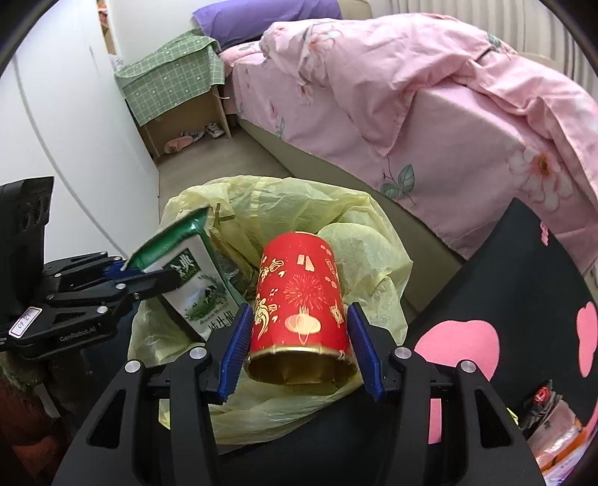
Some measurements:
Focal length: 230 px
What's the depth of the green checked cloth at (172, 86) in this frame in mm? The green checked cloth at (172, 86) sits about 951 millimetres away.
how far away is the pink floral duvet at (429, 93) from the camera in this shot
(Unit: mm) Depth: 254 millimetres.
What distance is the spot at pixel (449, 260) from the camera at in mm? About 387 millimetres from the camera.
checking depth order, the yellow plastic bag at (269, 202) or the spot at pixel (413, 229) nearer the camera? The yellow plastic bag at (269, 202) is closest.
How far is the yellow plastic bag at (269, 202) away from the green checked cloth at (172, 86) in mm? Looks like 1394 millimetres.
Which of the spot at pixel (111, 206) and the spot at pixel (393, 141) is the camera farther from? The spot at pixel (111, 206) is deeper.
